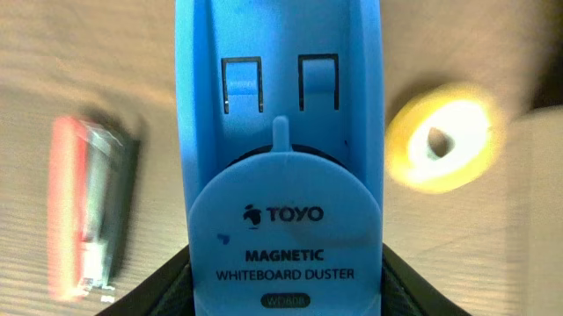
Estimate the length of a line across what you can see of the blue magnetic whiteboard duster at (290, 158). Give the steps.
Physical size: about 5.3 cm
Edge pixels: (181, 158), (382, 158)
Apparent size = 382 - 181 = 201 px
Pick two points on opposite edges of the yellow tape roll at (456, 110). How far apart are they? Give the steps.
Physical size: about 5.6 cm
Edge pixels: (423, 95), (463, 185)
Apparent size = sqrt((463 - 423)^2 + (185 - 95)^2) = 98 px
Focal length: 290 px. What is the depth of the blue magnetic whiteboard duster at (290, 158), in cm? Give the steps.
Distance from the camera = focal length * physical size / apparent size = 290 * 5.3 / 201 = 7.6 cm
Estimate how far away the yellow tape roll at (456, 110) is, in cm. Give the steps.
Distance from the camera = focal length * physical size / apparent size = 290 * 5.6 / 98 = 16.6 cm
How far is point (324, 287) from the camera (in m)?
0.073
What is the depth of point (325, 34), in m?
0.079
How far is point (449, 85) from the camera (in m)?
0.175
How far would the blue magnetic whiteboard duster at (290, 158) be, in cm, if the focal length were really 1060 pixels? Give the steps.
Distance from the camera = focal length * physical size / apparent size = 1060 * 5.3 / 201 = 28.0 cm
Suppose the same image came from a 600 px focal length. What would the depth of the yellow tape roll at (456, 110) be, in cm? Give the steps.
Distance from the camera = focal length * physical size / apparent size = 600 * 5.6 / 98 = 34.3 cm
